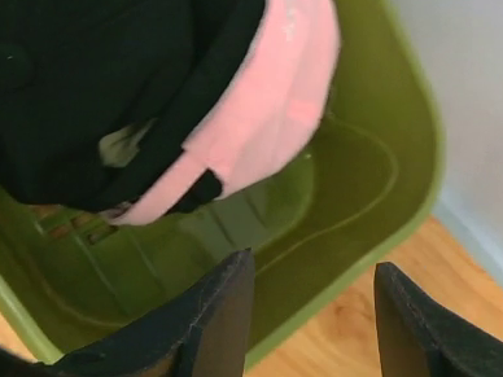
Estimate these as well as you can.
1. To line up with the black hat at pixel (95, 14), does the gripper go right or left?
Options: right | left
left
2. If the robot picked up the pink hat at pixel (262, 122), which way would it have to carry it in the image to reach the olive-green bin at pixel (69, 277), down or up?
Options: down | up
down
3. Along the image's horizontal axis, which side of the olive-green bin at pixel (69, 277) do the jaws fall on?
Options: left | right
right
